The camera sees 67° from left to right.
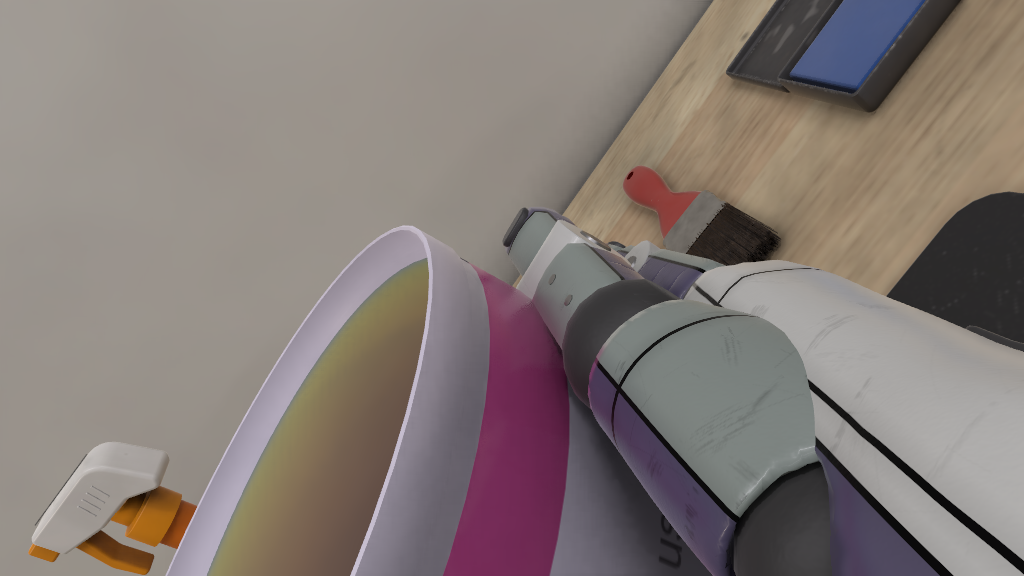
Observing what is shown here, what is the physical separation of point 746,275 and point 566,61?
50.1 centimetres

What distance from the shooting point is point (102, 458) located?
439mm

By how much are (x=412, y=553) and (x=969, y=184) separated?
0.30 meters

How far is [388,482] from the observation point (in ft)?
0.31

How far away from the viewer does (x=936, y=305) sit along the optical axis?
0.27m

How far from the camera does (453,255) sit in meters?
0.14

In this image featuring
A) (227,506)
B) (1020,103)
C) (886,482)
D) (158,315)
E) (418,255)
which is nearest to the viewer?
(886,482)

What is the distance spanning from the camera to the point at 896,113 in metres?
0.36

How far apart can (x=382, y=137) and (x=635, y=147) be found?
18.9 cm

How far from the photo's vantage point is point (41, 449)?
1.997ft

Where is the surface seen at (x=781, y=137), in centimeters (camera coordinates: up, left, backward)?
(8.4, -15.0, -43.0)

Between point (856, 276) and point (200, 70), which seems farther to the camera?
point (200, 70)

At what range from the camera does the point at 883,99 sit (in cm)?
37.4

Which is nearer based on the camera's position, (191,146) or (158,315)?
(191,146)

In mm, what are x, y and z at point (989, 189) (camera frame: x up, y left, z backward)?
(38, -185, -300)

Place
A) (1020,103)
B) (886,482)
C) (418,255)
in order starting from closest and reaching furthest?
(886,482) < (418,255) < (1020,103)

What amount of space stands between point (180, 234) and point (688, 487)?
21.87 inches

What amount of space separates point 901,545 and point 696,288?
0.223 ft

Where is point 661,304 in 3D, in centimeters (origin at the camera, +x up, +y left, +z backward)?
(-0.2, -2.1, -11.0)

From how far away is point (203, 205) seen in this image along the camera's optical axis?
56.8 cm

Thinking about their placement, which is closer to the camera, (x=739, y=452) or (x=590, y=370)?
(x=739, y=452)

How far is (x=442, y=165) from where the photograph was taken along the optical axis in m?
0.60

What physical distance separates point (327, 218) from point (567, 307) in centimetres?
49.0
